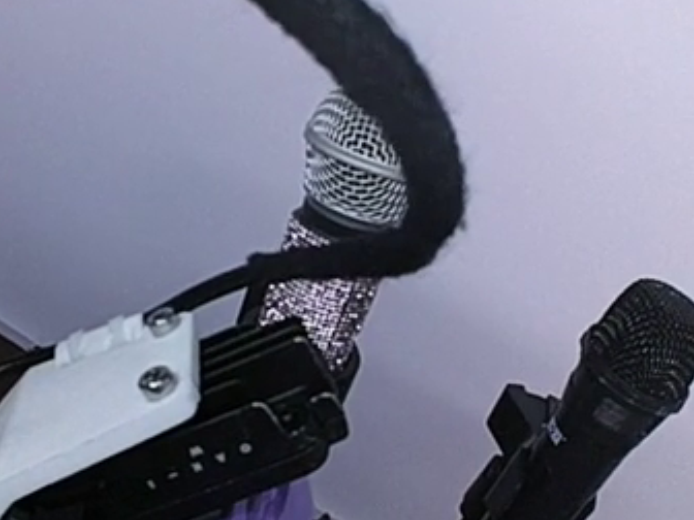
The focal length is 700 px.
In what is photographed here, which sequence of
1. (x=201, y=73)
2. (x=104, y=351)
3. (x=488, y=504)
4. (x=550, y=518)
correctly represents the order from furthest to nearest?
(x=201, y=73) → (x=488, y=504) → (x=550, y=518) → (x=104, y=351)

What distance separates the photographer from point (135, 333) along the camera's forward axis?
0.15 metres

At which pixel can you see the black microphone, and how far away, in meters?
(571, 442), 0.267 meters

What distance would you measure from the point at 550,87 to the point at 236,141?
27.3 cm

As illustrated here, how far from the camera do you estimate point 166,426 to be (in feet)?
0.40

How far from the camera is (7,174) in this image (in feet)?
2.29

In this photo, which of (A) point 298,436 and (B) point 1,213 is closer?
(A) point 298,436

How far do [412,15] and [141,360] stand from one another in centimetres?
47.3

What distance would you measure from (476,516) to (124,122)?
19.46 inches

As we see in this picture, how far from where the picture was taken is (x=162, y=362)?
0.435 feet

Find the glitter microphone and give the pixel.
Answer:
[314,310]

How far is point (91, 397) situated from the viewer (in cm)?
12.9

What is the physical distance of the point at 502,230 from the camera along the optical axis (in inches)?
22.32

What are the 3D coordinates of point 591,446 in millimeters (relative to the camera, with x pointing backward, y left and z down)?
(-262, -99, 72)

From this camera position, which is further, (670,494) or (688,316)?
(670,494)

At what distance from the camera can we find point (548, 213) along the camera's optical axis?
21.77 inches

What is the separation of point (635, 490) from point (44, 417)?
58.6cm

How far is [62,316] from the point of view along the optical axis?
28.46 inches

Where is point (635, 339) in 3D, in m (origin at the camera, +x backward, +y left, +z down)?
(-0.246, -0.108, 0.027)
